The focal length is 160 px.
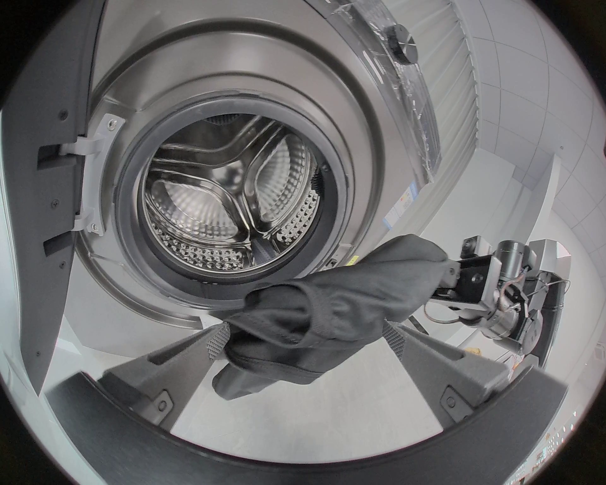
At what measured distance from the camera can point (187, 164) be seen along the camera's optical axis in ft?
1.099

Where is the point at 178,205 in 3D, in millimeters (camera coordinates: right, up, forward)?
(-346, 103, 382)

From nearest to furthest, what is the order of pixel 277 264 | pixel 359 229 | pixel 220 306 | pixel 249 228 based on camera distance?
pixel 220 306
pixel 359 229
pixel 277 264
pixel 249 228

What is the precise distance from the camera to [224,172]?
15.16 inches

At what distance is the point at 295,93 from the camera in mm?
130

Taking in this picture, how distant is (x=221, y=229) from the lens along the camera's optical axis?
491 mm

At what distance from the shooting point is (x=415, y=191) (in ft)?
1.028

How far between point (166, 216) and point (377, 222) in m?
0.533

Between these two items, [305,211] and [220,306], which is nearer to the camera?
[220,306]

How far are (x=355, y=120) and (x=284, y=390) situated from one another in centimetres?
74.6

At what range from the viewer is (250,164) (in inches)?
15.58

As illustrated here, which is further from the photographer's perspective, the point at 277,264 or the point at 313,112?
the point at 277,264

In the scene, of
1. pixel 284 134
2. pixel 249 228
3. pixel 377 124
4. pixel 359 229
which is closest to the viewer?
pixel 377 124

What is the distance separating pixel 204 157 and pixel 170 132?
29.6cm

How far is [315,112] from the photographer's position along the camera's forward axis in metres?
0.150

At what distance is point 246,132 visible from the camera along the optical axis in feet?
1.153

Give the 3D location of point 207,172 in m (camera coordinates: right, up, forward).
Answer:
(-0.246, 0.180, 0.368)

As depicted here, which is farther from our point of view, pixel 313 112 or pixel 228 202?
pixel 228 202

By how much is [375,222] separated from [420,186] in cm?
14.9

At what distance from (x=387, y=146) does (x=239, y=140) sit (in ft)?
1.116

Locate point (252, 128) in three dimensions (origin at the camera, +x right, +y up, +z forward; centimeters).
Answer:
(-12.6, 29.1, 35.5)

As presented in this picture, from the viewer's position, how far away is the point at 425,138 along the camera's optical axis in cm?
21.6

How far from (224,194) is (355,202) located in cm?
35.6
